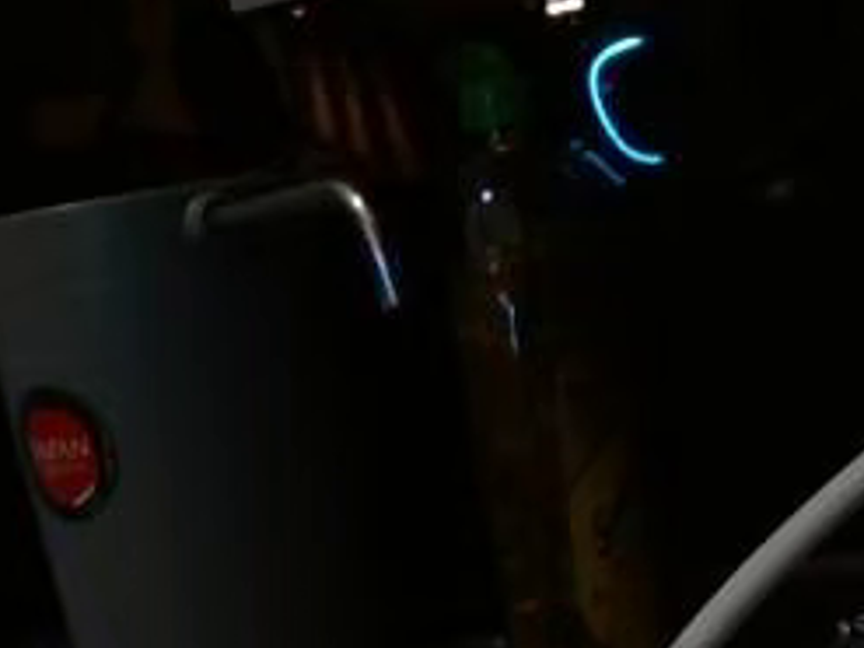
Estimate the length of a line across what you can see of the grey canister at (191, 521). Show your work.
Physical size: about 12.4 cm
Endpoints: (49, 559), (380, 471)
Size in the image = sqrt((380 - 49)^2 + (559 - 471)^2) = 342 px
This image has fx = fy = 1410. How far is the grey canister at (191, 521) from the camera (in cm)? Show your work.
Depth = focal length * physical size / size in the image = 1410 * 12.4 / 342 = 51.1 cm
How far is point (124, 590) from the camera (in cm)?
50.2
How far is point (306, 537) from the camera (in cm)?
51.0
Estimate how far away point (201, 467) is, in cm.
48.9
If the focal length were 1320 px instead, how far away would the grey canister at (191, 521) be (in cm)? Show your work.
Depth = focal length * physical size / size in the image = 1320 * 12.4 / 342 = 47.9 cm
